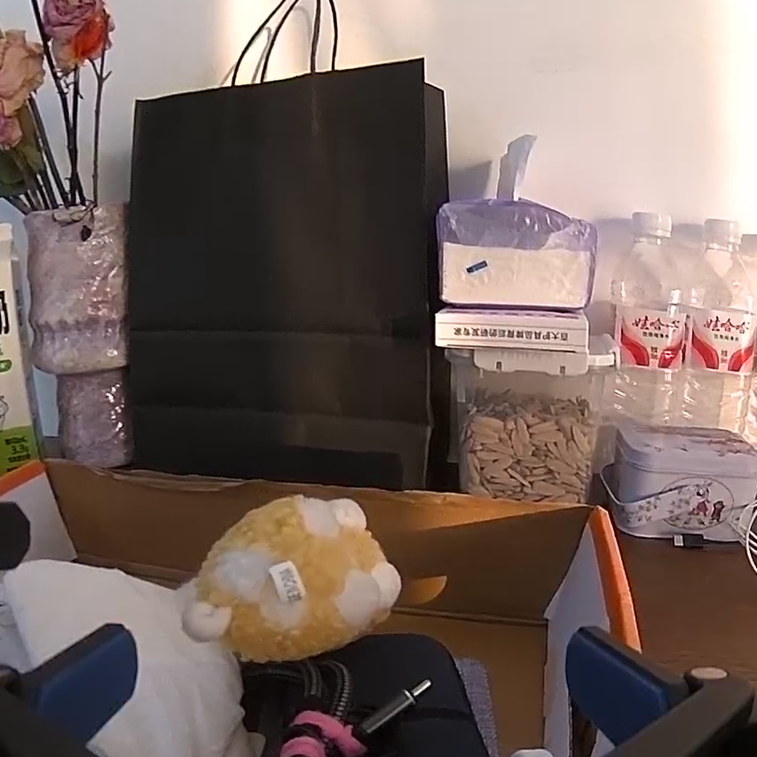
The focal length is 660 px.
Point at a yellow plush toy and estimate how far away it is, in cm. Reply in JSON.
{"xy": [295, 581], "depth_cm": 20.0}
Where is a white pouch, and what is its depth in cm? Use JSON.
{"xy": [181, 737], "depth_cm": 20.7}
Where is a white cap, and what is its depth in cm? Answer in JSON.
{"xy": [644, 221], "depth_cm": 45.5}
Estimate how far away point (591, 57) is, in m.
0.448
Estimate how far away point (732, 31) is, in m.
0.400
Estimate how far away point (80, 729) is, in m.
0.099
